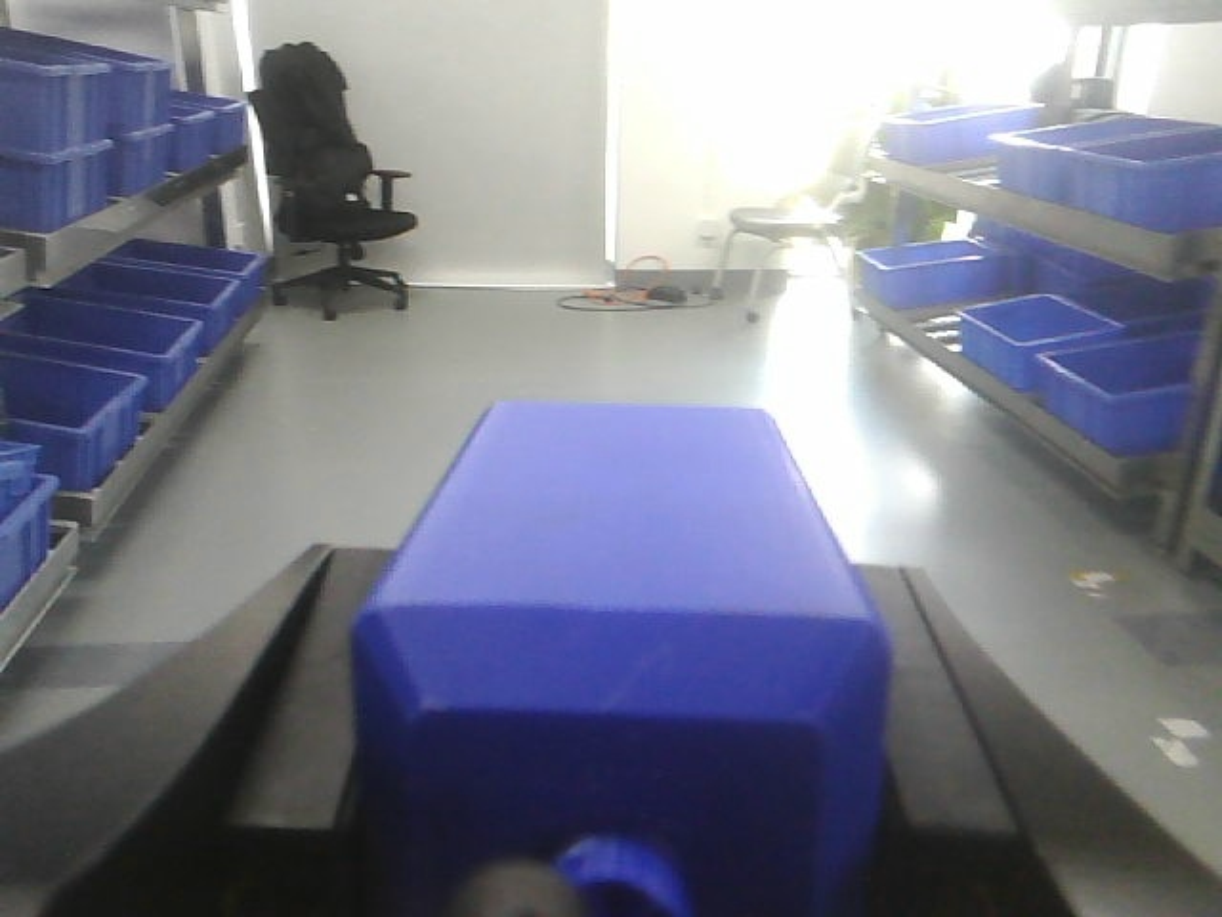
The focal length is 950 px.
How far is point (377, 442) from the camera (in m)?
2.65
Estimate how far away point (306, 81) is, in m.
3.66
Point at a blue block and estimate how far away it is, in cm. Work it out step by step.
Pixel: (621, 635)
Edges: (356, 660), (888, 660)
Span in pixels = 888 - 356 = 532 px
Physical span ≈ 4.1 cm
Depth = focal length · physical span / span in pixels = 950 · 4.1 / 532 = 7.3 cm
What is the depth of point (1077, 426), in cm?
232.4
